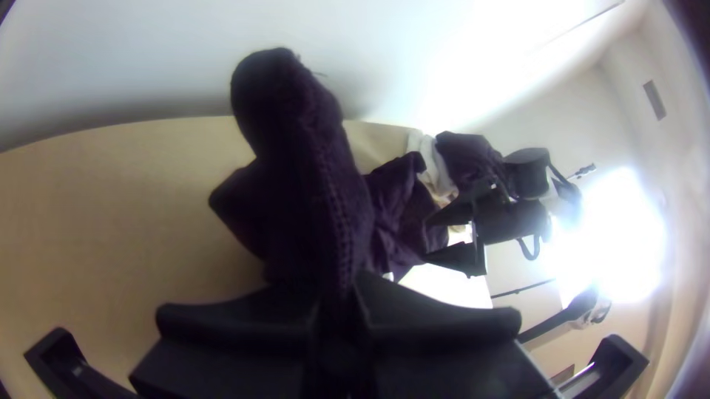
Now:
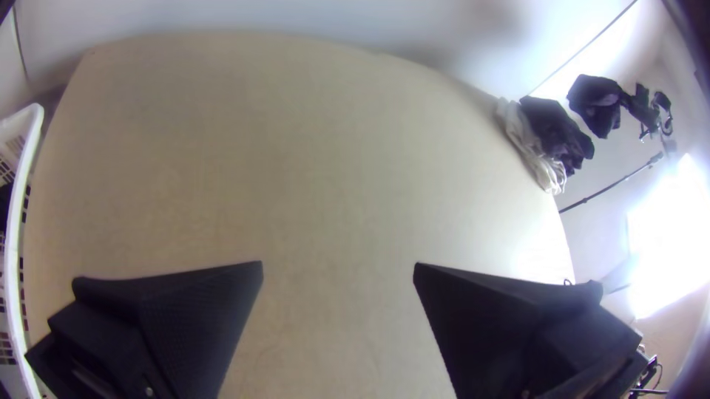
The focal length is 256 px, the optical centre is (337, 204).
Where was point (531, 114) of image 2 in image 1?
[448, 156]
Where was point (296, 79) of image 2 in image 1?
[134, 224]
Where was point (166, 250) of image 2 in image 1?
out of view
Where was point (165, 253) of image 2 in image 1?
out of view
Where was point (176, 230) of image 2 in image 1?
out of view
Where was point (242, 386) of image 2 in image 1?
out of view
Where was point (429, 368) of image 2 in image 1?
out of view
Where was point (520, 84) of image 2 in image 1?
[437, 99]
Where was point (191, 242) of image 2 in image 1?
out of view
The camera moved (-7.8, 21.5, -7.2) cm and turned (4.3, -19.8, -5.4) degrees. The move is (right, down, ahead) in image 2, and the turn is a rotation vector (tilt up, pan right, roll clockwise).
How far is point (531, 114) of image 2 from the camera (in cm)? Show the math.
Match in image 1: (448, 156)
Lens distortion: too large to triangulate
Depth by eye ≈ 53.8 cm
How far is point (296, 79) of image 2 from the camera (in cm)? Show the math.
Match in image 1: (134, 224)
Lens distortion: too large to triangulate
Depth by eye ≈ 35.3 cm
